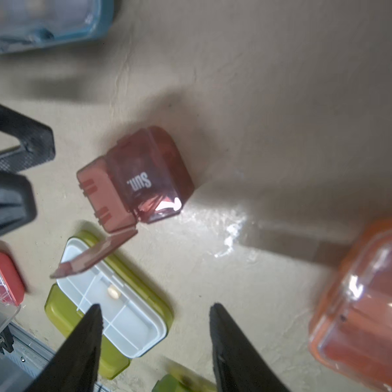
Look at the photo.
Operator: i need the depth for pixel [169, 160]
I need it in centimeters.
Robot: around 10.8 cm
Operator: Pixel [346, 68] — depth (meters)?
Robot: around 0.087 m
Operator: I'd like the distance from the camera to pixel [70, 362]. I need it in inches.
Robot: around 2.3 in
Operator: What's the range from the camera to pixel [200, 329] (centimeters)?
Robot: around 16.0 cm
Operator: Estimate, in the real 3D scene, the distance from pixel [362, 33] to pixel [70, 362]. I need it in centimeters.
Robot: around 13.3 cm
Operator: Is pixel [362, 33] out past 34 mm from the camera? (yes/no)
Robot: yes
